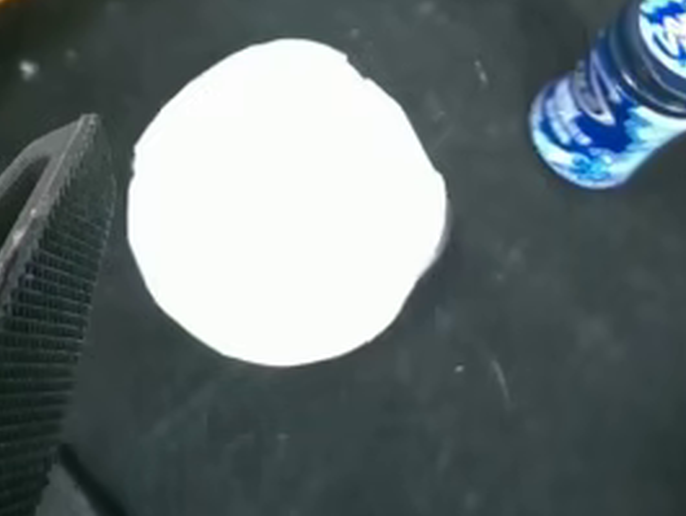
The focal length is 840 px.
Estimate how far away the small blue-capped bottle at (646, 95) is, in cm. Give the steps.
Physical size ≈ 4.3 cm
Opposite edges: (596, 43), (682, 132)
Size in the image = sqrt((682 - 596)^2 + (132 - 43)^2) = 124 px
Depth = focal length * physical size / size in the image = 840 * 4.3 / 124 = 29.1 cm
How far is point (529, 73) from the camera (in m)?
0.353
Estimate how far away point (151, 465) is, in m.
0.251
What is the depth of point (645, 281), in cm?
32.6
